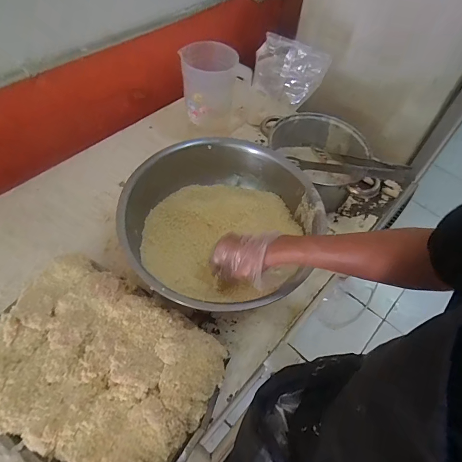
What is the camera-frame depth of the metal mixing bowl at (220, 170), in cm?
68.6
